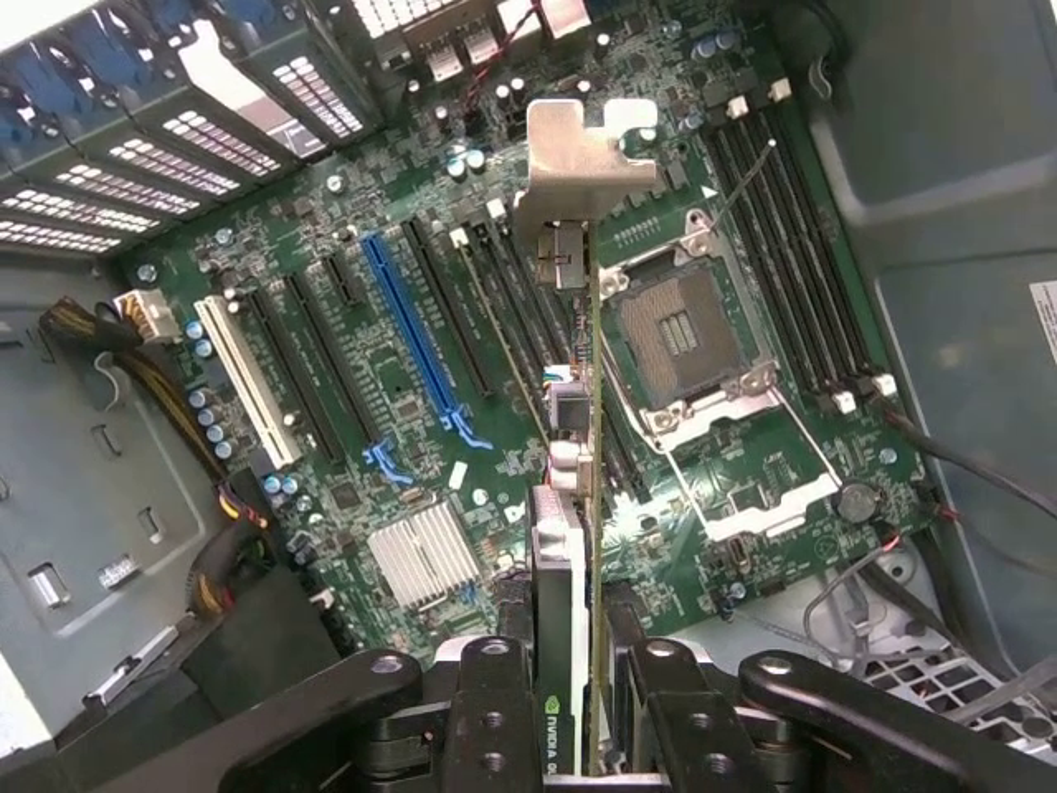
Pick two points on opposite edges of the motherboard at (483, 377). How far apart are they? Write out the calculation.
Real size ≈ 31.8 cm
Edges: (229, 467), (847, 249)
Size in pixels = sqrt((847 - 229)^2 + (467 - 249)^2) = 655 px
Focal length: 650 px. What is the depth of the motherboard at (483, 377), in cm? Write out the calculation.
Distance = focal length * real size / size in pixels = 650 * 31.8 / 655 = 31.6 cm
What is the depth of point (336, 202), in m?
0.30
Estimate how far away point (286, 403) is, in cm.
31.6
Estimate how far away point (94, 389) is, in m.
0.27
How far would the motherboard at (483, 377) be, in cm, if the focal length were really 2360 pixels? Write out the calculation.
Distance = focal length * real size / size in pixels = 2360 * 31.8 / 655 = 114.6 cm
